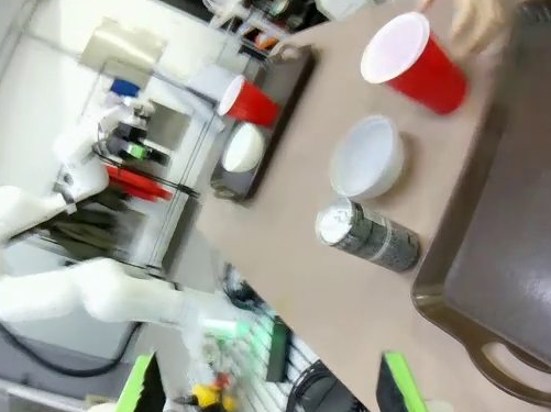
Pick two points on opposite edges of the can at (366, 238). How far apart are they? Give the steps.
Actual size ≈ 4.6 cm
Edges: (358, 256), (377, 214)
Size in the image = √((377 - 358)² + (256 - 214)²) = 46 px
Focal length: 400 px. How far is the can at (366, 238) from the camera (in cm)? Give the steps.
Distance from the camera = focal length × actual size / size in the image = 400 × 4.6 / 46 = 40.0 cm
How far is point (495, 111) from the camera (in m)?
0.352
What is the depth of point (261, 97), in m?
0.833
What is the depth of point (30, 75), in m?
3.598
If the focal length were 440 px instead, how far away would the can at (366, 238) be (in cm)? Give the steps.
Distance from the camera = focal length × actual size / size in the image = 440 × 4.6 / 46 = 44.0 cm
